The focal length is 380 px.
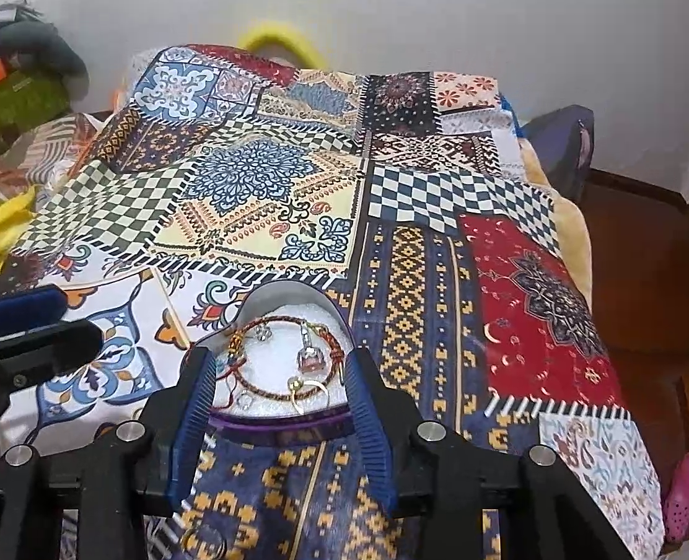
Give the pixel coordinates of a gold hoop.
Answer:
(303, 388)

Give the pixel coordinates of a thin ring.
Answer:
(202, 543)

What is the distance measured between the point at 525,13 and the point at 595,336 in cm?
131.6

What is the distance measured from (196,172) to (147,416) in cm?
32.9

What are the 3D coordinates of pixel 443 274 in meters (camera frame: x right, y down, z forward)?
(0.073, -0.003, 0.275)

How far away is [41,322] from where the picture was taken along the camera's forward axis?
12.5 centimetres

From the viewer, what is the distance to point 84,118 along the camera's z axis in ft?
2.665

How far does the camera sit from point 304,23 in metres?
1.143

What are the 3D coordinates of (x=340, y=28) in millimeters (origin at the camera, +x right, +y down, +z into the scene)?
(23, -888, 1152)

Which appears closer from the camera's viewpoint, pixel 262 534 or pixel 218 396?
pixel 262 534

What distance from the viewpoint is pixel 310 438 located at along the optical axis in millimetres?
192

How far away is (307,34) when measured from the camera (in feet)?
3.860

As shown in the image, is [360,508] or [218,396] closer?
[360,508]

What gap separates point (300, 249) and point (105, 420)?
7.54 inches

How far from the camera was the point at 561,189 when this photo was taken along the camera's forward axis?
116.4 centimetres

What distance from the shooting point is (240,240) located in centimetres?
29.9

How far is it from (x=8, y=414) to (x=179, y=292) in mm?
158

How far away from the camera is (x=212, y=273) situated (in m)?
0.281

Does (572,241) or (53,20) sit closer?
(572,241)

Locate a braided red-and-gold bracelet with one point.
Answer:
(288,351)
